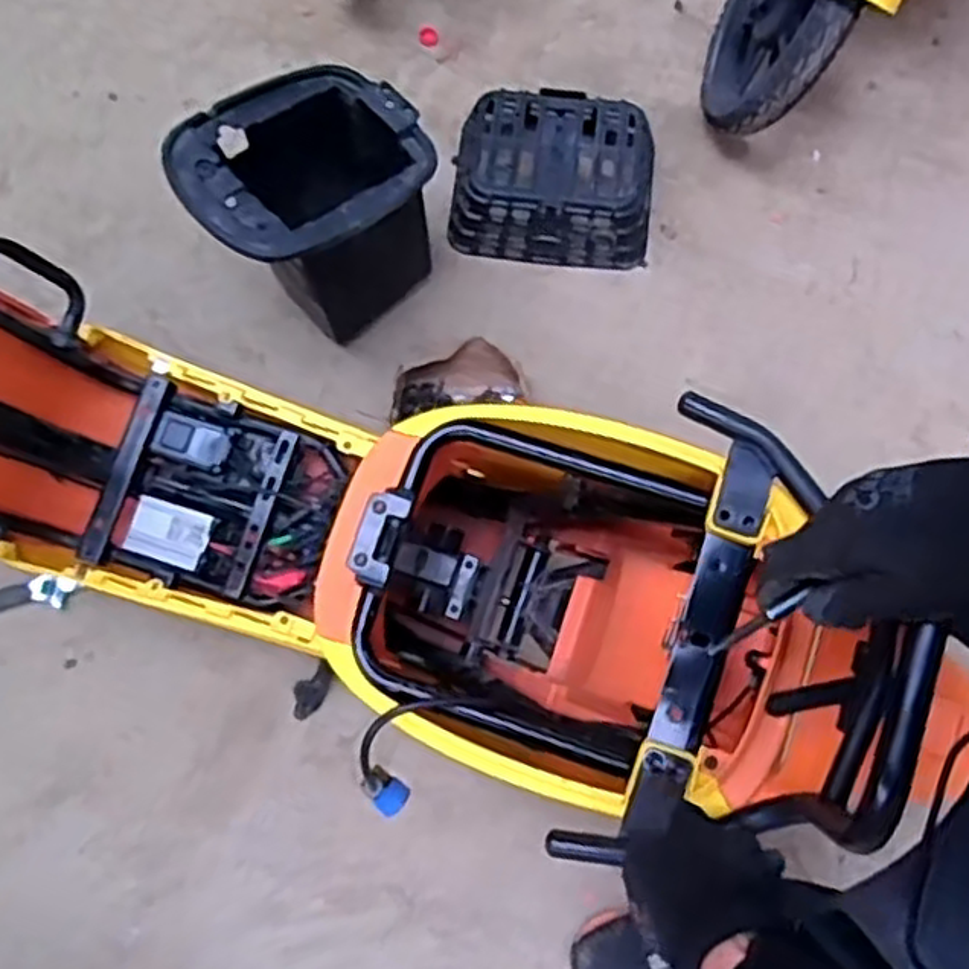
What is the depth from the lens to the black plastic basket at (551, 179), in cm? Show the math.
Edge pixels: (454, 179), (653, 179)
True span across the line of sight ≈ 30.9 cm
Apparent span = 653 - 454 = 199 px
Focal length ≈ 920 px
Depth = focal length × true span / apparent span = 920 × 30.9 / 199 = 142.9 cm
